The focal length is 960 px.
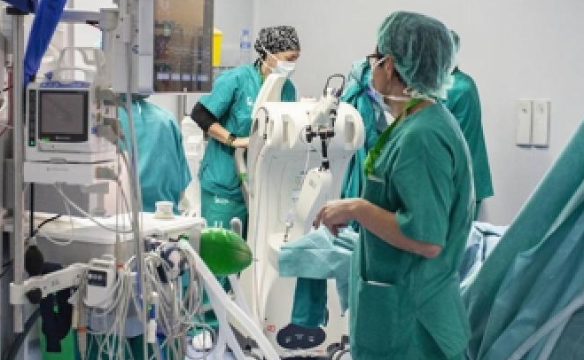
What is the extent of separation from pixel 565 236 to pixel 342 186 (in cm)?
182

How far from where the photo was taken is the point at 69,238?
2.40 m

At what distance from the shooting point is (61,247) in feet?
8.00

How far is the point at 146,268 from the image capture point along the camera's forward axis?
235cm

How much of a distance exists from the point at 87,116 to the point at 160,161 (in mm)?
1234

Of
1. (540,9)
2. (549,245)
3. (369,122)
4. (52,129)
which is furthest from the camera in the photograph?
(540,9)

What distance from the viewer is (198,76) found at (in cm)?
246

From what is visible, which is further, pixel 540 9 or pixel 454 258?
pixel 540 9

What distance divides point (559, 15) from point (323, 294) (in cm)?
220

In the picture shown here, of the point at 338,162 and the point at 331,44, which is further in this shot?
the point at 331,44

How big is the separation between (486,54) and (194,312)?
3.21 metres

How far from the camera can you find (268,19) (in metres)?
5.93

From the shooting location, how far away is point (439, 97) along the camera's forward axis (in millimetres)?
2513

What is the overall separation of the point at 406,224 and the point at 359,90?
6.67 feet

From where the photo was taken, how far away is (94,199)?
2.55 meters

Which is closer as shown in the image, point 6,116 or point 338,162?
point 6,116

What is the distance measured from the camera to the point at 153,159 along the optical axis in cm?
346

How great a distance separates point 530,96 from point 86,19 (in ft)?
10.9

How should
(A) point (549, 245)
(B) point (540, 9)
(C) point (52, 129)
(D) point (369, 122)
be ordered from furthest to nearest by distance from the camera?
(B) point (540, 9) → (D) point (369, 122) → (A) point (549, 245) → (C) point (52, 129)

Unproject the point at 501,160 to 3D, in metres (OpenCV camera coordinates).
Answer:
(1.16, -0.11, 5.32)

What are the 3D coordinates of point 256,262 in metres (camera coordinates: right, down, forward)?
(-0.15, 0.35, 4.14)

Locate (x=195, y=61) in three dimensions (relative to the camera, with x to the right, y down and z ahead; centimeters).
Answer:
(-25, -30, 244)

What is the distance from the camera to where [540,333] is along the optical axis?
8.77 feet
